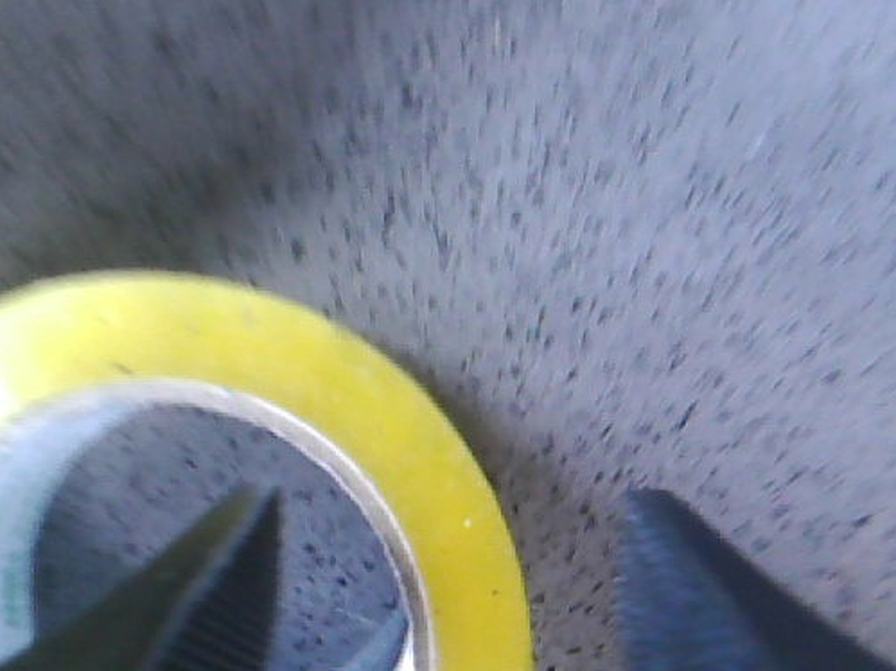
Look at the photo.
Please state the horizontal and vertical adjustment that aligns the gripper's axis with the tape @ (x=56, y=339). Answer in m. left 0.060 m, then up 0.026 m
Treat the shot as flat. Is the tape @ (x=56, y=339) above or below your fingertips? above
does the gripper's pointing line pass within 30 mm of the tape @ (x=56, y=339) no
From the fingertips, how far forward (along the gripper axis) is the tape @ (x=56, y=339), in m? around 0.021 m
